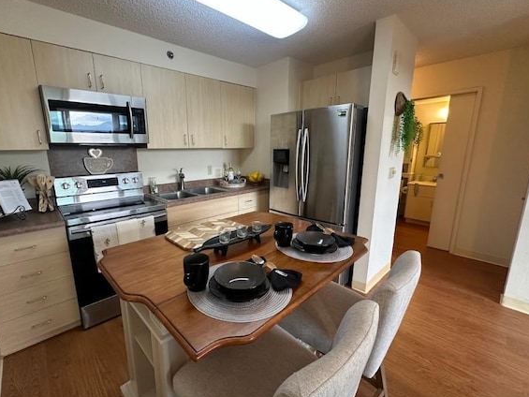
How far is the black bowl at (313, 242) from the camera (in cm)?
118.8
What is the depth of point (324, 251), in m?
1.17
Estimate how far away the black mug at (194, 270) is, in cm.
83.9
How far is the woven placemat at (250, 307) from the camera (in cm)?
78.1
